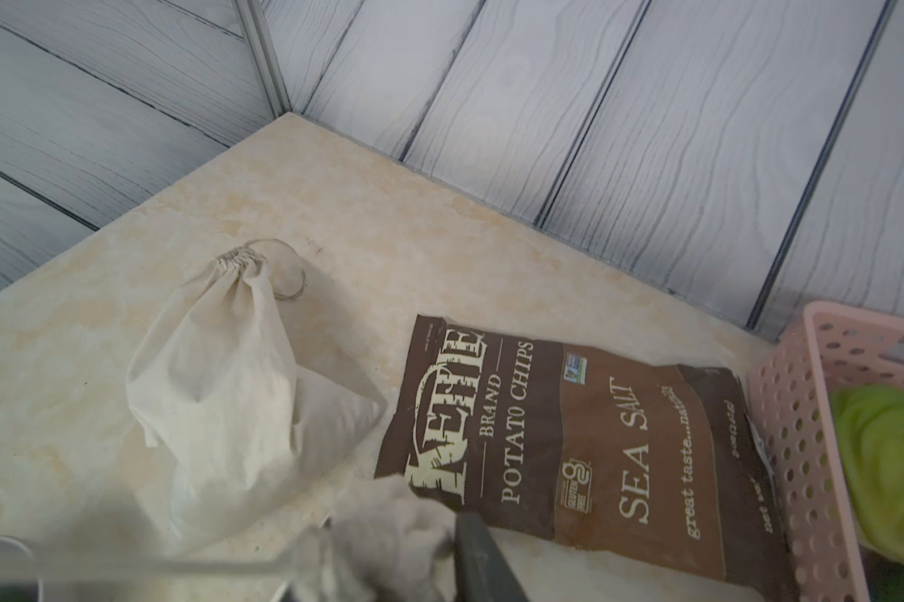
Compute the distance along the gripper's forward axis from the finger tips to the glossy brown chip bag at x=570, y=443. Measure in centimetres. Approximately 14.5 centimetres.
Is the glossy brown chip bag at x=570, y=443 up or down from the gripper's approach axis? Down.
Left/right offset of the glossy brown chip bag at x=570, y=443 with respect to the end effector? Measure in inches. Right: 4.7 inches.
